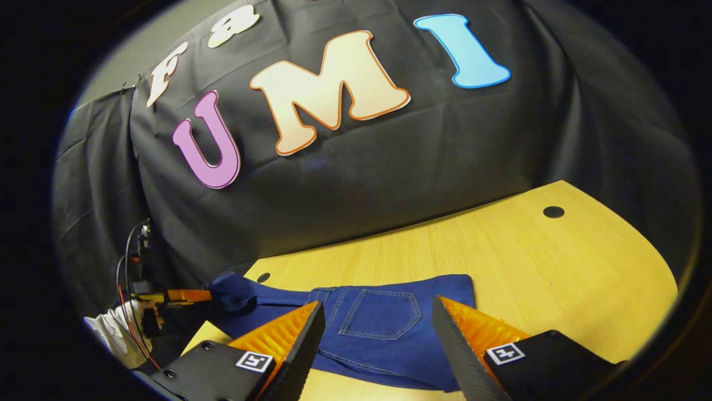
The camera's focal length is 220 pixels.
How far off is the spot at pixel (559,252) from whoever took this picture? 23.2 cm
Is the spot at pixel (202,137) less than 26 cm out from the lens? No
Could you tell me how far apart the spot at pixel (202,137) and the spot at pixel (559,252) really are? 91.2 cm
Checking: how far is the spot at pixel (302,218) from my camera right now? 57.6 cm
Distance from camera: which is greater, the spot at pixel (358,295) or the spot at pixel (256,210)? The spot at pixel (256,210)
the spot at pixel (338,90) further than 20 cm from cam Yes
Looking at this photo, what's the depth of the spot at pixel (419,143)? 45.2 cm
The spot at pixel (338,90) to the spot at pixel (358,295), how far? 48.4 cm
